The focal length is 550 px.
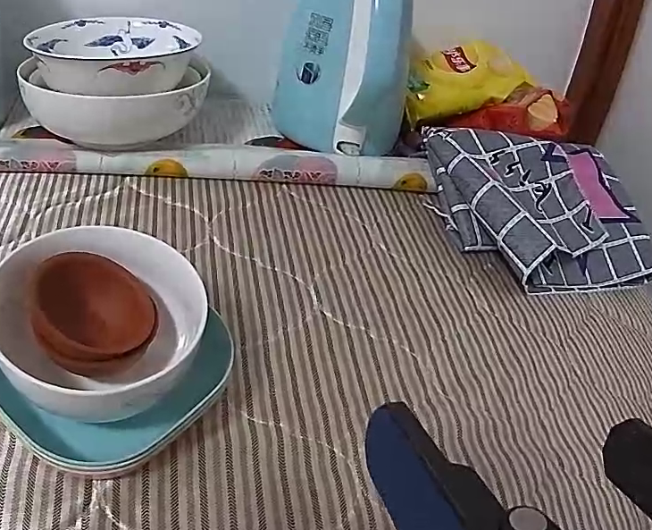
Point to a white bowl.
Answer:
(173, 354)

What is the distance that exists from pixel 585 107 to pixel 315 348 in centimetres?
65.0

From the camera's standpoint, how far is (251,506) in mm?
281

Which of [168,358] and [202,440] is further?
[202,440]

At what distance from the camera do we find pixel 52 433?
0.246m

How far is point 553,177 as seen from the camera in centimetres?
56.4

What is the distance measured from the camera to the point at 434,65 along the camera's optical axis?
0.644 metres

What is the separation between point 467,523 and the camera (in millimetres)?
84

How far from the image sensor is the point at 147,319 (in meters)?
0.292

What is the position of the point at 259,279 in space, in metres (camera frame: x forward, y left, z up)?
(0.417, 0.051, -0.011)

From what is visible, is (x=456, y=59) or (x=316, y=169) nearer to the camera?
(x=316, y=169)

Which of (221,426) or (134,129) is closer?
(221,426)

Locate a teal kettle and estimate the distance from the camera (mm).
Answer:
(349, 54), 508 mm

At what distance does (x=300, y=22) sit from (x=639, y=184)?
539 mm

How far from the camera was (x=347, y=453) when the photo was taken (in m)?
0.323

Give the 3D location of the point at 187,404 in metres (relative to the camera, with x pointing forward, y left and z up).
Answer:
(0.277, 0.071, -0.074)

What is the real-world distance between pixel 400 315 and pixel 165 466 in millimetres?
219

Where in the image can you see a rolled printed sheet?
[139,163]

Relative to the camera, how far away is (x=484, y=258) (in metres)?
0.517

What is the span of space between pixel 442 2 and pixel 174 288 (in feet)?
1.817

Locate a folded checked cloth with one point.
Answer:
(540, 211)
